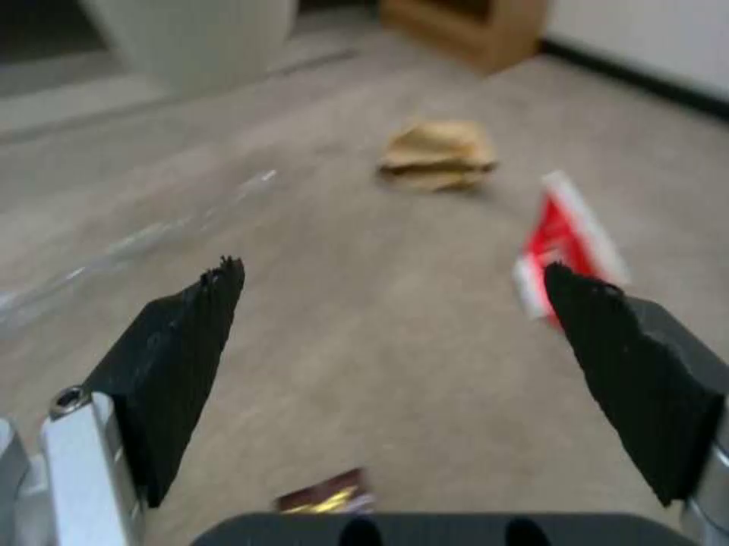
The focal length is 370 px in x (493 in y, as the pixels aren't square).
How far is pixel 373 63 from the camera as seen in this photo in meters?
0.98

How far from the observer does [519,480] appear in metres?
0.34

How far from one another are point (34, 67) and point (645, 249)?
120.7 cm

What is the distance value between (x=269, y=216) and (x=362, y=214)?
0.450 ft

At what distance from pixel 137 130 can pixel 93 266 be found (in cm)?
29.3

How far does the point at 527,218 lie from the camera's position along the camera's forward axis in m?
0.59

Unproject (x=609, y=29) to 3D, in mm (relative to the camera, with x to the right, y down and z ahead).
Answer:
(681, -513, 1035)

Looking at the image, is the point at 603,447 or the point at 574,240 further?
the point at 574,240

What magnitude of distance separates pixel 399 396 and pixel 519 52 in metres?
1.01

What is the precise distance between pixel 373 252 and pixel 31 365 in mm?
385

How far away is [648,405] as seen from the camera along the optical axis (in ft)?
0.28

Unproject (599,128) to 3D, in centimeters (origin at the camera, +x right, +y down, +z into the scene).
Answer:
(52.8, -24.7, 83.6)

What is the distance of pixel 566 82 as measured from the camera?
1012 mm

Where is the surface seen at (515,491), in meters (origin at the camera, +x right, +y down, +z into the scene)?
(0.135, 0.147, 0.332)

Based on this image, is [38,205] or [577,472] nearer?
[577,472]

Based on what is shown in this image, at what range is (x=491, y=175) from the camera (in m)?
0.67

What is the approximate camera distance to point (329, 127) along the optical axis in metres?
0.73

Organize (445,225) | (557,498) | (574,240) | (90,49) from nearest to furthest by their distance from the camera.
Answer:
(557,498) → (574,240) → (445,225) → (90,49)

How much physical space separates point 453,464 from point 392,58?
0.89m

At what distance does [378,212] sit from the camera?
0.57 m

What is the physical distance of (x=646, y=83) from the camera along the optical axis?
1008 mm

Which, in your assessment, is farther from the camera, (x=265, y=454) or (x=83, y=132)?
(x=83, y=132)

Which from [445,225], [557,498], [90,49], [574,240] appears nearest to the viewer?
[557,498]
